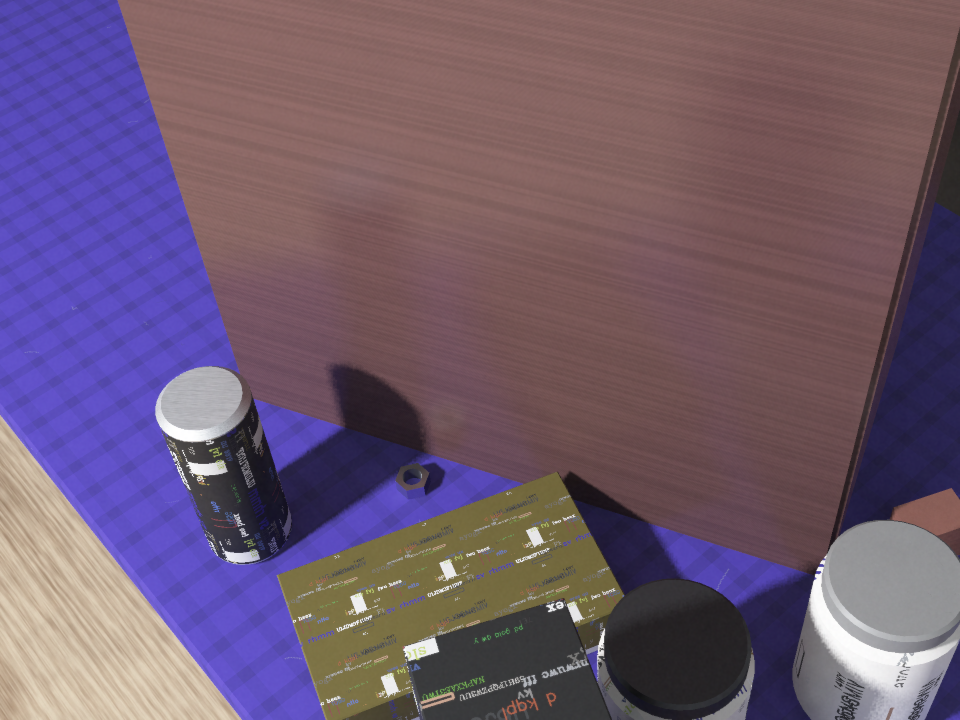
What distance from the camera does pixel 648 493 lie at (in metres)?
0.771

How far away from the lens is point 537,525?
2.475 ft

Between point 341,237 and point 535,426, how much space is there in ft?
0.535

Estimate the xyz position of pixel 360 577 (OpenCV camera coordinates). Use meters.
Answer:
(-0.068, 0.124, 0.740)

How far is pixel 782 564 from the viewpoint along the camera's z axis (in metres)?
0.768

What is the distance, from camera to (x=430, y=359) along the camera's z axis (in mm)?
761

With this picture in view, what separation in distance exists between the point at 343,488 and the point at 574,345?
0.211 meters

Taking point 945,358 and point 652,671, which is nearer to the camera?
point 652,671

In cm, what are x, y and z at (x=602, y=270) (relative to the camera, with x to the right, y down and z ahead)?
(6.1, -4.5, 64.4)

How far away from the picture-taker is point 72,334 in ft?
3.057

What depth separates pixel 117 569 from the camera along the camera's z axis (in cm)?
165.7

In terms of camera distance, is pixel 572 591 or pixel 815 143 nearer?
pixel 815 143

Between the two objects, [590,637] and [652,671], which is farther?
[590,637]

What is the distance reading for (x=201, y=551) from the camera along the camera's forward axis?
804 millimetres

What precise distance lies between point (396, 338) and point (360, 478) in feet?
0.386

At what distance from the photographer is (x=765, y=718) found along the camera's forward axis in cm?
70.8

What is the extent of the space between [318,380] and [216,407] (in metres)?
0.132

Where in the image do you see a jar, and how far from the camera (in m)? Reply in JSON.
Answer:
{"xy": [879, 625], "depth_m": 0.611}

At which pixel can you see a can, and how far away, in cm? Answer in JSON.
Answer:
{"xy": [225, 463], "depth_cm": 71.4}
